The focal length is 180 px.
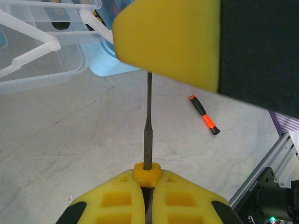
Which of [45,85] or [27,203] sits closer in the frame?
[27,203]

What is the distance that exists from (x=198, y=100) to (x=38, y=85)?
0.274m

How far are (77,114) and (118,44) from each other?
19.6 centimetres

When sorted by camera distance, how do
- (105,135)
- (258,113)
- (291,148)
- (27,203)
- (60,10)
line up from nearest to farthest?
(60,10), (27,203), (105,135), (258,113), (291,148)

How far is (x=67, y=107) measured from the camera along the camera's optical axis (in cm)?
23.6

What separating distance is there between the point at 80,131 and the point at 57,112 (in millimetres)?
37

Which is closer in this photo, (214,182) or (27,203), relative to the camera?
(27,203)

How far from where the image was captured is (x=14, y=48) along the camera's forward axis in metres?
0.216

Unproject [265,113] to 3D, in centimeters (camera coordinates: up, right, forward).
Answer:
(-0.2, 35.7, 54.6)

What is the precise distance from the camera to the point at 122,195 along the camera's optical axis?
0.230 ft

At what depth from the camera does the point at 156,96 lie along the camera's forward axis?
32.4 centimetres

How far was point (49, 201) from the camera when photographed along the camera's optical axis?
0.200 metres

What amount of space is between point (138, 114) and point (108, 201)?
0.742 ft

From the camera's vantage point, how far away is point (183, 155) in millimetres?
323

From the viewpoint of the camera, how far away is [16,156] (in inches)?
7.62

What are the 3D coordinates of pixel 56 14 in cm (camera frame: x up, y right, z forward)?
(6.9, -6.4, 12.8)

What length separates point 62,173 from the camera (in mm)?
213
